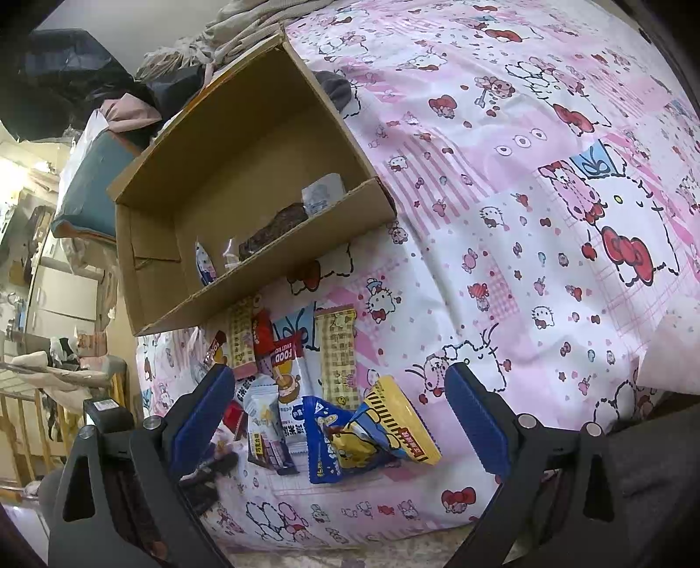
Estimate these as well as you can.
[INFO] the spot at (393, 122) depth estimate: 23.5 cm
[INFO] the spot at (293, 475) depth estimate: 19.9 cm
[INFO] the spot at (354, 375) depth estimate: 20.7 cm
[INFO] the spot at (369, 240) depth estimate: 23.4 cm
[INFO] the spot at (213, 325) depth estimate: 29.5 cm
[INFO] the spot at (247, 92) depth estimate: 20.4 cm
